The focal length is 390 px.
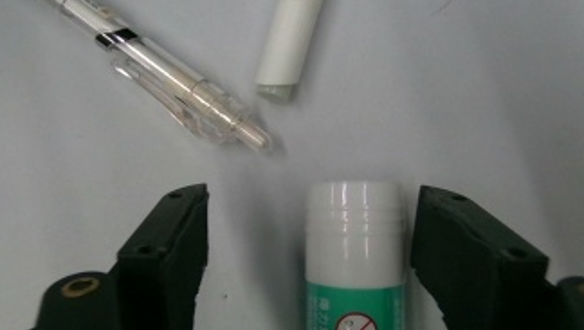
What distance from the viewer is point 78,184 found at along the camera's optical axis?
127 millimetres

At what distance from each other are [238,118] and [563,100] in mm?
93

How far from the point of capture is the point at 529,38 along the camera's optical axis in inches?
4.68

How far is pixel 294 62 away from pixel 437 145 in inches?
1.90

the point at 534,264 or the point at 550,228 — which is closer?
the point at 534,264

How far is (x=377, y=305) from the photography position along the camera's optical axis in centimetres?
9.1

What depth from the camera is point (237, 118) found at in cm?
11.7

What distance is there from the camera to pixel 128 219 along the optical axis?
0.12 m

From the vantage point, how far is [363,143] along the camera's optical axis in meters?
0.12

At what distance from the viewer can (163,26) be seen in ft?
0.43

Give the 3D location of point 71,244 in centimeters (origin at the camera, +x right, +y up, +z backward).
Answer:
(-7.3, -2.6, -12.5)

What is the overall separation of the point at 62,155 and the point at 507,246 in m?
0.13

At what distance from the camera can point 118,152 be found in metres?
0.13

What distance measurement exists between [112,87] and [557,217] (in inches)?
5.58

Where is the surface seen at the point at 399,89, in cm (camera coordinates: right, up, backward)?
(3.2, 2.3, -12.1)

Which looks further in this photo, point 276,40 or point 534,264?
point 276,40

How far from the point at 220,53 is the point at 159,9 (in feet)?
0.09

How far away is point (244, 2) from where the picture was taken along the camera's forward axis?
0.421 feet

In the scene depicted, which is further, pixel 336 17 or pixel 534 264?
pixel 336 17

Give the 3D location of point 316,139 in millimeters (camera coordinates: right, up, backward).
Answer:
(7, 8, -121)
